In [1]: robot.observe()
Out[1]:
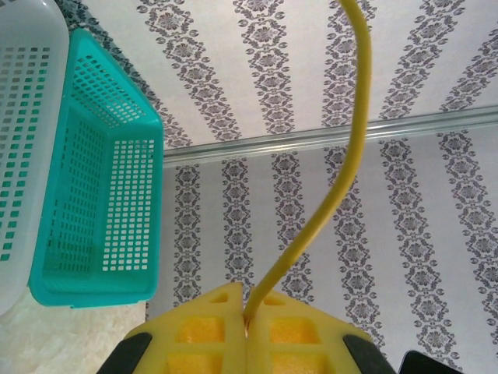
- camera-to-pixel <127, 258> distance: 21.1 in
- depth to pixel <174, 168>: 33.6 in
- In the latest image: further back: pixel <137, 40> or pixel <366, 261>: pixel <366, 261>
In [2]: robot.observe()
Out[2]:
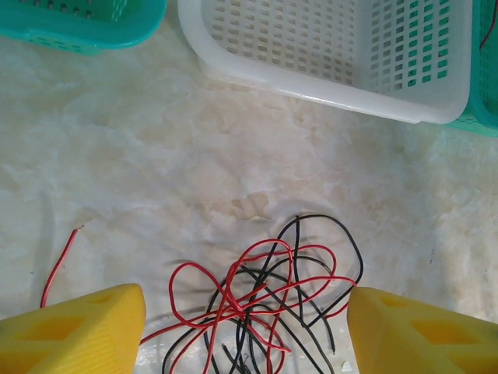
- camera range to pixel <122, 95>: 10.3 in
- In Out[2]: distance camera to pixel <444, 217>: 16.3 in
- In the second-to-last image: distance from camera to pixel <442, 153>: 28.2 in
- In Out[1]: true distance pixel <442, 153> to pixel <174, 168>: 26.6 in
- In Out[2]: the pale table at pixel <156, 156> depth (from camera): 10.6 in
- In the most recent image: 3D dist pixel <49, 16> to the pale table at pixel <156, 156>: 5.3 in
